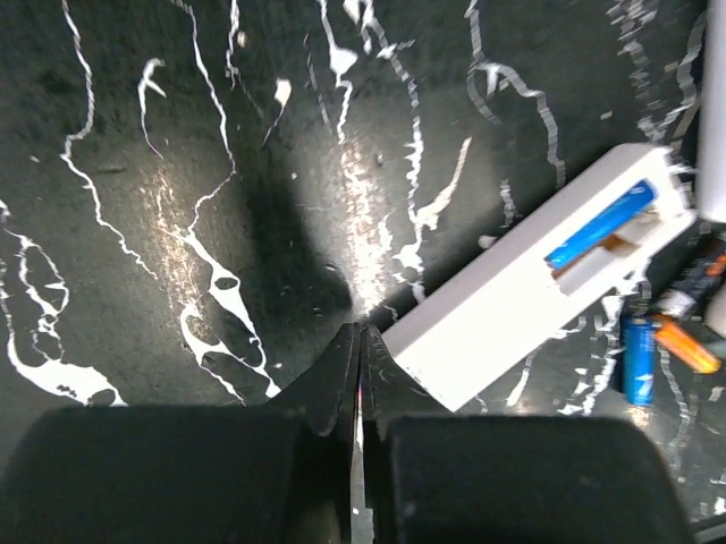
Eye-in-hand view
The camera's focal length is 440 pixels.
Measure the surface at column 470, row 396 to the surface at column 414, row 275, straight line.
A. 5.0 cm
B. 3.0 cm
A.
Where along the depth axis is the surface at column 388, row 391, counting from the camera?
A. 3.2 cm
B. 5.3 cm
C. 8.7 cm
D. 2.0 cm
C.
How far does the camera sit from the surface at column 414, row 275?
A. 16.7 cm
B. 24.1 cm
A.
